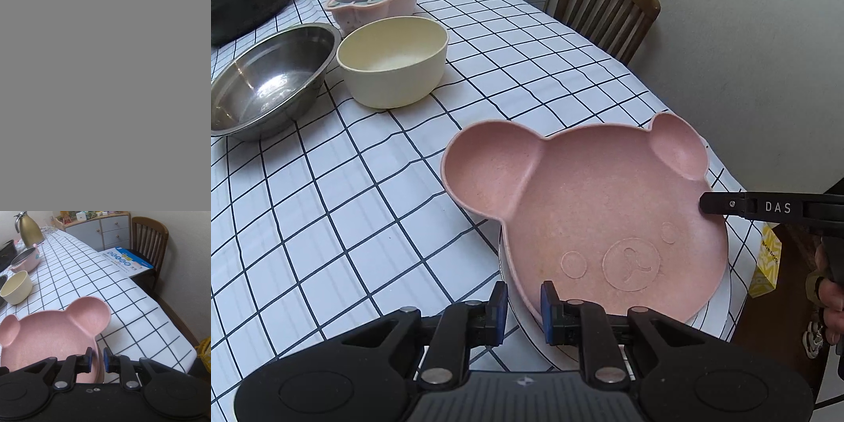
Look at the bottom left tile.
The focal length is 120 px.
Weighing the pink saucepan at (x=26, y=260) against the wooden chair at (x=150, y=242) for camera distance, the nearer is the pink saucepan.
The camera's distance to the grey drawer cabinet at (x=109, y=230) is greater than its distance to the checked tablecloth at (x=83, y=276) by 52 centimeters.
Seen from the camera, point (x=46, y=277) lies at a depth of 35 centimeters.
